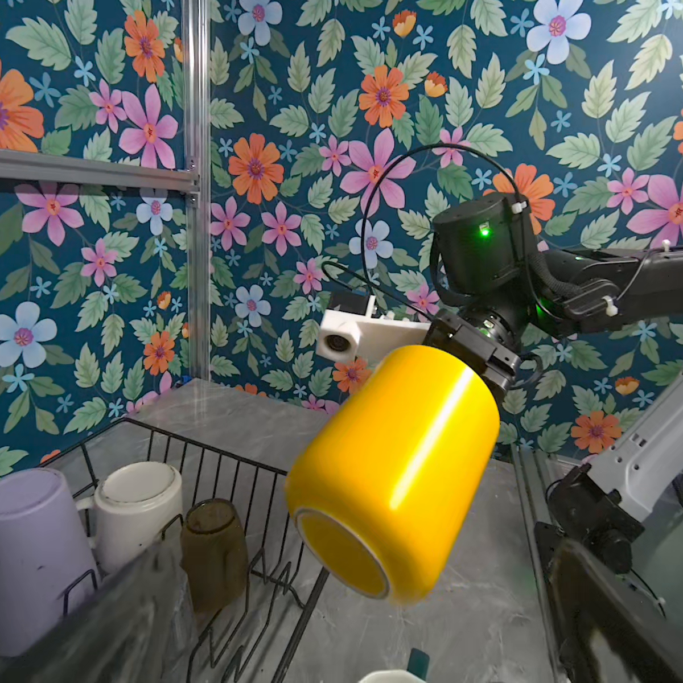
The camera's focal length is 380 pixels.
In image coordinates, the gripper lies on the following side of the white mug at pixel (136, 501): right.
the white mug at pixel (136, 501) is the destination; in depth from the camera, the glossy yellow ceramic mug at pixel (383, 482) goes farther
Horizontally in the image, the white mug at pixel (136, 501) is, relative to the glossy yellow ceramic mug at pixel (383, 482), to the left.
